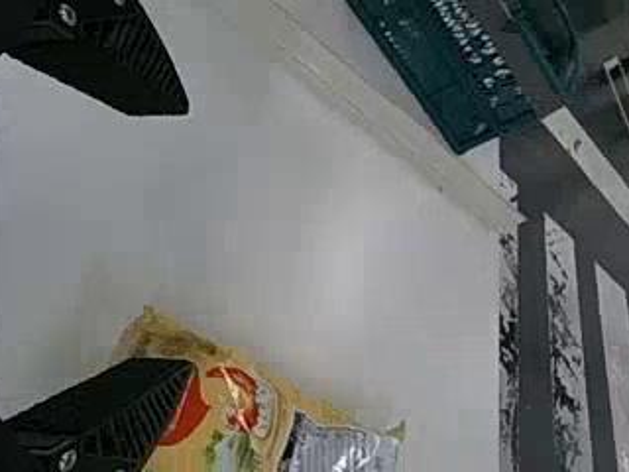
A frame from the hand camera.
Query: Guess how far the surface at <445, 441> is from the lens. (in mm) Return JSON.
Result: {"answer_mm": 427}
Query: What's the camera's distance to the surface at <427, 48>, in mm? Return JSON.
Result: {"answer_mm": 529}
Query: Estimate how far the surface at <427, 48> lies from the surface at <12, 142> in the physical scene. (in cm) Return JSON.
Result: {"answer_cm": 45}
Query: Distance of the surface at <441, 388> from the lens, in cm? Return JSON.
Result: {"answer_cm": 45}
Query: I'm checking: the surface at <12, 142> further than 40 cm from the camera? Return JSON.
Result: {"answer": false}
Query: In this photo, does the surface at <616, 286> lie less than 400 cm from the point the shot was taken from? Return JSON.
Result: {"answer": true}
